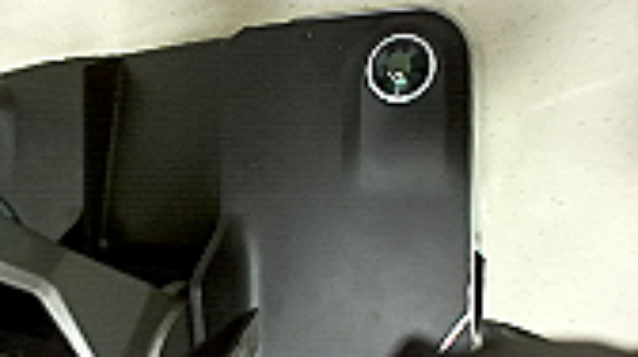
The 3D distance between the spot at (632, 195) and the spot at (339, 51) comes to 18.2 in.
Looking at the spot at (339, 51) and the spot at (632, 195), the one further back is the spot at (632, 195).
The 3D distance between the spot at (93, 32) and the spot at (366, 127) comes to 28.7 in.
